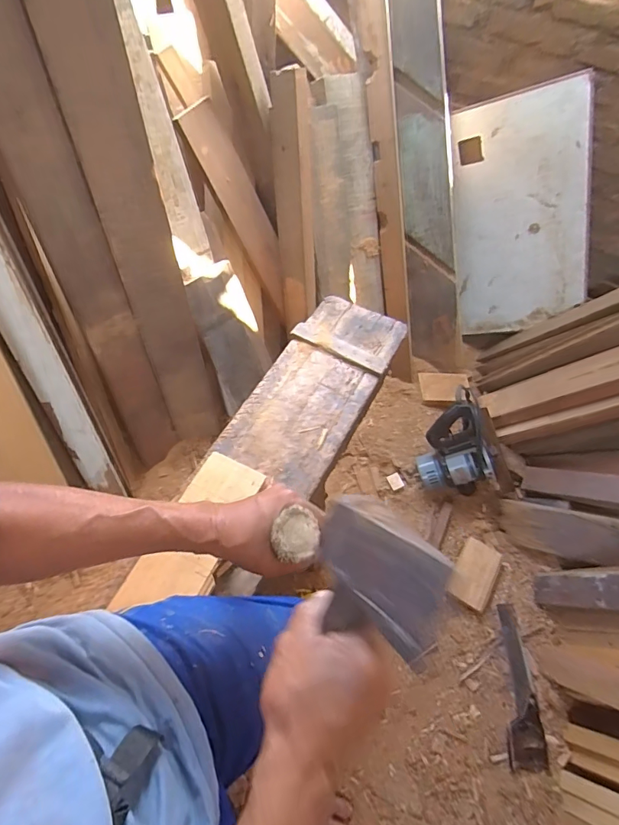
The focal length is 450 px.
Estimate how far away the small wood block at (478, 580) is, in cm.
120.2
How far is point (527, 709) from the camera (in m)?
1.072
